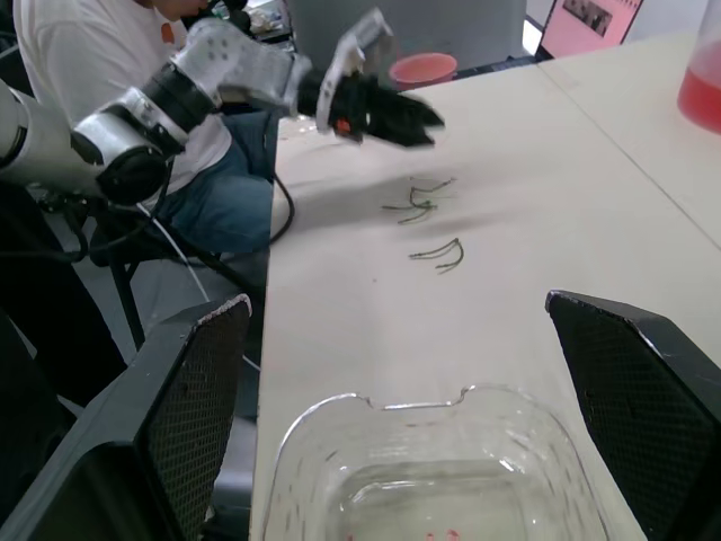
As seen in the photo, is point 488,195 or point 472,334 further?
point 488,195

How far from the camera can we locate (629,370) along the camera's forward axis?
0.239 feet

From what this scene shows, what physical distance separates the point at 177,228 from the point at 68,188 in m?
0.583

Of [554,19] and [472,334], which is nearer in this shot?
[472,334]

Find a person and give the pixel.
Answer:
(91, 58)

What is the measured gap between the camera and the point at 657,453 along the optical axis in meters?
0.067

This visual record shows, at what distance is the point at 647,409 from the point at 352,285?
13.53 inches

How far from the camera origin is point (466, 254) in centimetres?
40.8

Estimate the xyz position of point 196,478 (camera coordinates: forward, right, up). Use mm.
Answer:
(69, -27, -33)

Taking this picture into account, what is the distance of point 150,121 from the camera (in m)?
0.398

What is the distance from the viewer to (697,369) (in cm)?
6.4

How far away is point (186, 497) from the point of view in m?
0.066

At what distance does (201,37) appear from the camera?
15.57 inches

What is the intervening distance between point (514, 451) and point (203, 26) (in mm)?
435

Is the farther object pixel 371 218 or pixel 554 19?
pixel 554 19

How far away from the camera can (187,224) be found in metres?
0.930

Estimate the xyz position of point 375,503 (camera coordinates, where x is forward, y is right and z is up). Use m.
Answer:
(0.275, 0.008, -0.145)

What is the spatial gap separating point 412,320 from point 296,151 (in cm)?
33.0
